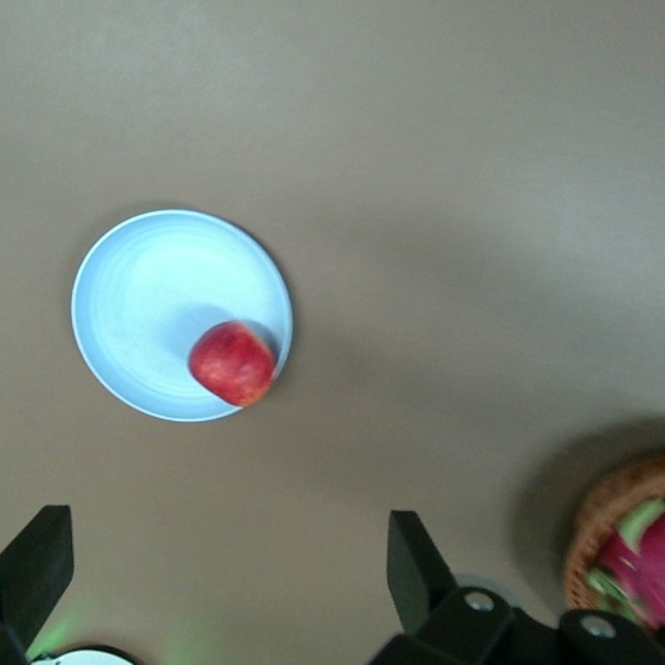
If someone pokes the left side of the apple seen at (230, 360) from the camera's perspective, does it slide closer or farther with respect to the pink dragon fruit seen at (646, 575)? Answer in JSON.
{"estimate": "closer"}
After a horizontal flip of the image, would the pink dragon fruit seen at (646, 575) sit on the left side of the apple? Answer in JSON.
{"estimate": "yes"}
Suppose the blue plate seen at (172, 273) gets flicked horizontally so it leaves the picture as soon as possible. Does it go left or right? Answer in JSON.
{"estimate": "left"}
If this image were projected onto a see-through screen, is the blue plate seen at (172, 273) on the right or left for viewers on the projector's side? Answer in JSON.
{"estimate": "left"}
